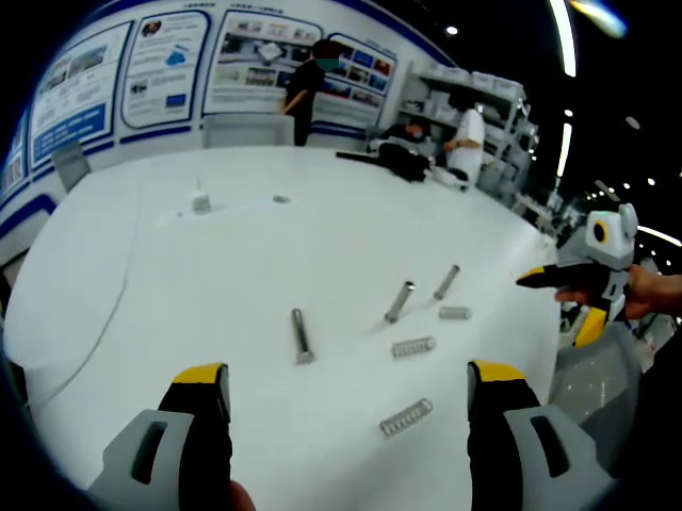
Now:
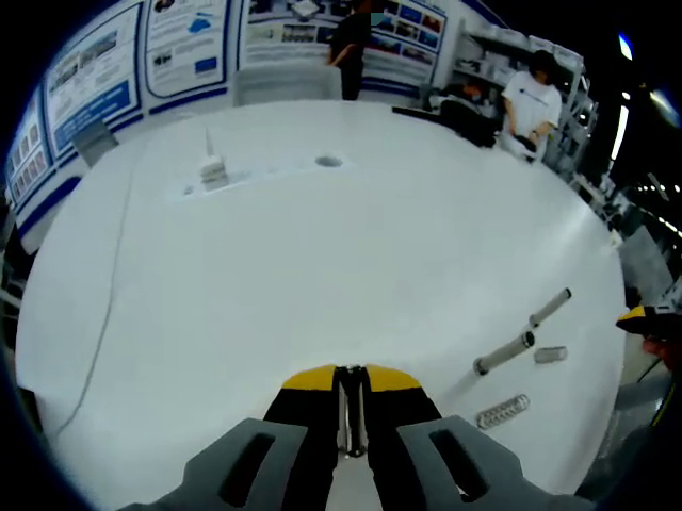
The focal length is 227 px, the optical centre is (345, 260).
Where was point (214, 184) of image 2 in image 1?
[200, 212]
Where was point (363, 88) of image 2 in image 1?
[314, 132]
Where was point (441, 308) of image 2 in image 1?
[360, 285]
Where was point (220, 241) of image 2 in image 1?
[210, 248]
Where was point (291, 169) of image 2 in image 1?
[256, 204]
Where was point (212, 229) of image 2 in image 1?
[204, 241]
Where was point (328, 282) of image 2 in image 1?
[285, 271]
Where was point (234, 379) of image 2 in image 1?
[227, 324]
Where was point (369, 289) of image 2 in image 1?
[311, 274]
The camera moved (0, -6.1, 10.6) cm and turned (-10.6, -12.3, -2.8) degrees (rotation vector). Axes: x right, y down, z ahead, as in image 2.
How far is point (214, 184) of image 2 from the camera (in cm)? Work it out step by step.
Same point in image 1: (200, 212)
Lens distortion: too large to triangulate
Estimated depth ≈ 24.6 cm
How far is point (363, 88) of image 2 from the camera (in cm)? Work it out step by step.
Same point in image 1: (314, 132)
Lens distortion: too large to triangulate
Estimated depth ≈ 170.5 cm
